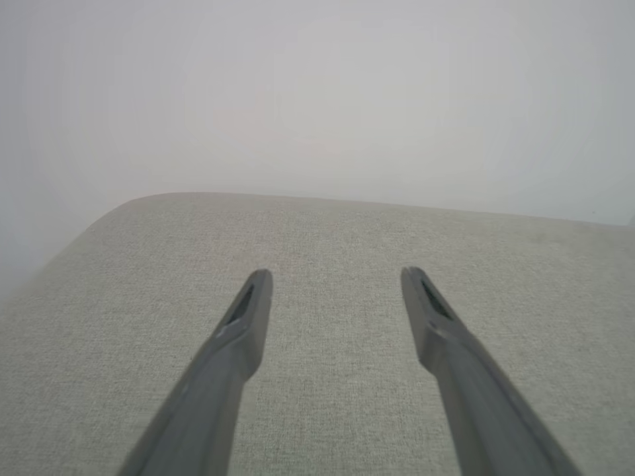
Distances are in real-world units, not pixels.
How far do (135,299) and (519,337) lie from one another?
12.19 inches

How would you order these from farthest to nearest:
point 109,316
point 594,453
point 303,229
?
point 303,229, point 109,316, point 594,453

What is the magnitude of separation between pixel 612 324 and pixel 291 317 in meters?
0.267

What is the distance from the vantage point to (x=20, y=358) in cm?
22.9

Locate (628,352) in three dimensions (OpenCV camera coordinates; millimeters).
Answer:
(240, 89, 230)

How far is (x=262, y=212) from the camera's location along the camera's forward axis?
394 millimetres

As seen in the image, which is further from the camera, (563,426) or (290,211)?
(290,211)

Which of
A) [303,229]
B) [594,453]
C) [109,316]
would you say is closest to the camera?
[594,453]

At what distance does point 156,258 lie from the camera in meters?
0.322

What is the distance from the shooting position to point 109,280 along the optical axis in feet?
0.968

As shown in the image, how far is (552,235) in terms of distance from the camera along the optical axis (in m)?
0.359

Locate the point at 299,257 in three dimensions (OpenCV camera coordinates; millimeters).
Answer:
(-19, 19, 322)

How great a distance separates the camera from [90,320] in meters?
0.257

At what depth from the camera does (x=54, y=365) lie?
0.224 metres

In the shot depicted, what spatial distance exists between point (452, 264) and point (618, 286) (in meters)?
0.160

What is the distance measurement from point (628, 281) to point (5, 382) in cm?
51.9

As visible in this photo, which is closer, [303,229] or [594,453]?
[594,453]

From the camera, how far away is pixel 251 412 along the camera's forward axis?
200mm

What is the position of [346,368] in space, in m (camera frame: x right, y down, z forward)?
(0.019, 0.090, 0.224)

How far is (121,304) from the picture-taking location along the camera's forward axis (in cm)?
27.1

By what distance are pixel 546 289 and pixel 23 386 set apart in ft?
1.334

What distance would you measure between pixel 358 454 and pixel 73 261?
0.309 m
